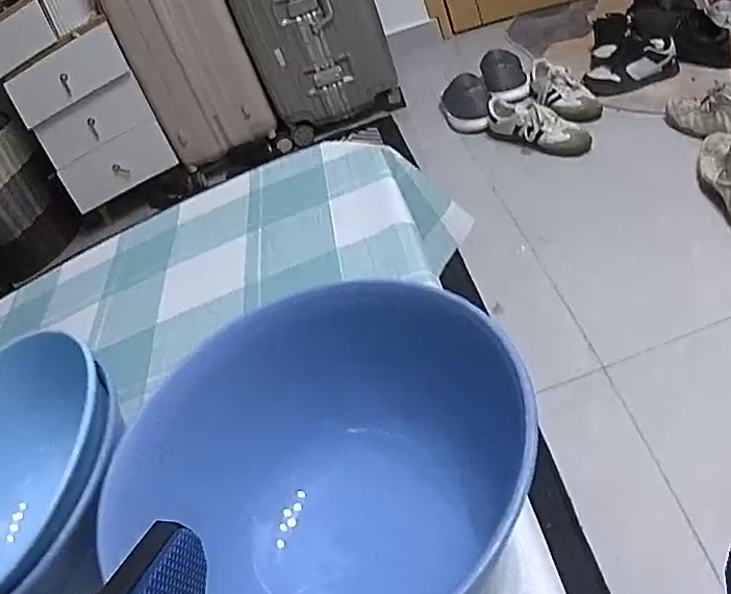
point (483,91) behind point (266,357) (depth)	136.9cm.
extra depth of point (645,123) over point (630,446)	60.4cm.
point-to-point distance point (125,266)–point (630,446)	70.2cm.
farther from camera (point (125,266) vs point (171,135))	Point (171,135).
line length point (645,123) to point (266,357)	142.0cm.
